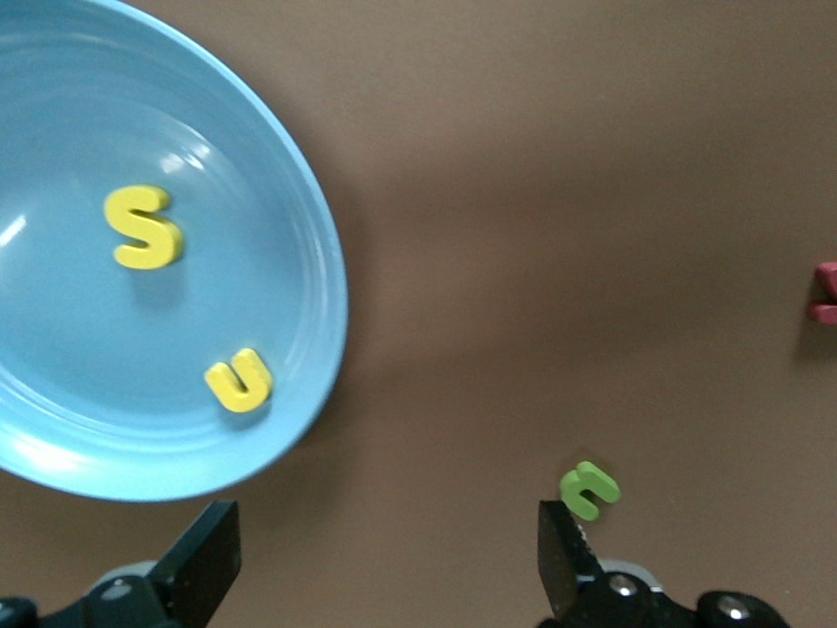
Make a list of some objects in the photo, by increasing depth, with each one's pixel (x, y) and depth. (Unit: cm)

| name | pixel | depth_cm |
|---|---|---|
| yellow letter s | [157, 242] | 19.3 |
| blue plate | [103, 393] | 22.6 |

